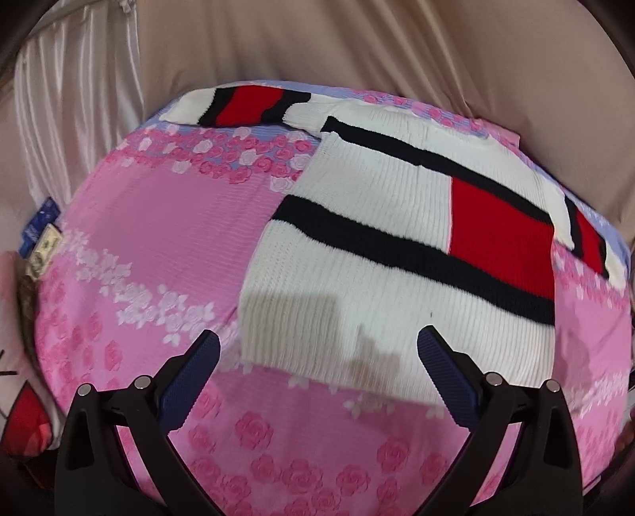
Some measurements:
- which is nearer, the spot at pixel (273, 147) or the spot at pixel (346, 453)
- Looks like the spot at pixel (346, 453).
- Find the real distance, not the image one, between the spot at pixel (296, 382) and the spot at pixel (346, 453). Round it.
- 3 inches or so.
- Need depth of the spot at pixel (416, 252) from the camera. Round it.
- It's about 11 inches away.
